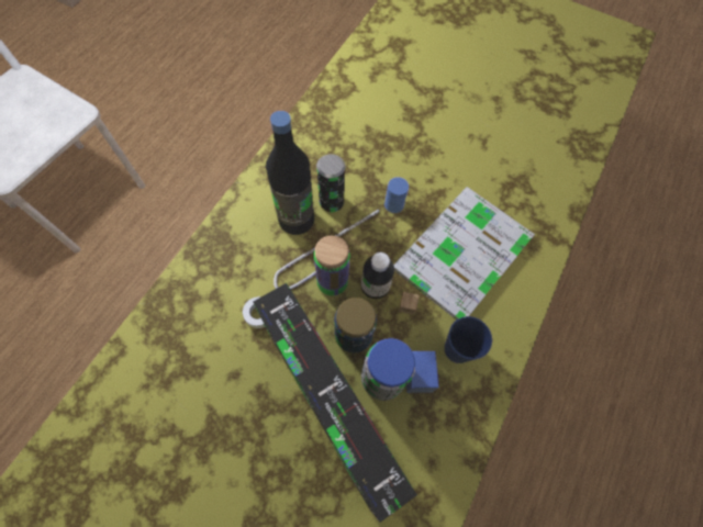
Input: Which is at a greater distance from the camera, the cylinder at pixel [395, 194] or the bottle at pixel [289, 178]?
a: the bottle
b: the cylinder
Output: b
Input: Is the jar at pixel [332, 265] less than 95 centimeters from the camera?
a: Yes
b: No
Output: a
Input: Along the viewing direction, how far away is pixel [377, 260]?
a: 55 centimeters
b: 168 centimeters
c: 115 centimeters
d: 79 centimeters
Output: d
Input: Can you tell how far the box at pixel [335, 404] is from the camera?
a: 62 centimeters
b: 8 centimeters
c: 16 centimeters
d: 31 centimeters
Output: a
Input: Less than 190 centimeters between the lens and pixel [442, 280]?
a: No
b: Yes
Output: b
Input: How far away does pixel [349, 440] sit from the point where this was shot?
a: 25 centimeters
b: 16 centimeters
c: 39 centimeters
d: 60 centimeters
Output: d
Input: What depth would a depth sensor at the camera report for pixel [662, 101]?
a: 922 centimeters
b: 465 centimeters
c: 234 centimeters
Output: c
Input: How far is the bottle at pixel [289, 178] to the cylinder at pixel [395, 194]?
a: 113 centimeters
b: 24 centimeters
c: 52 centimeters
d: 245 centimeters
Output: b
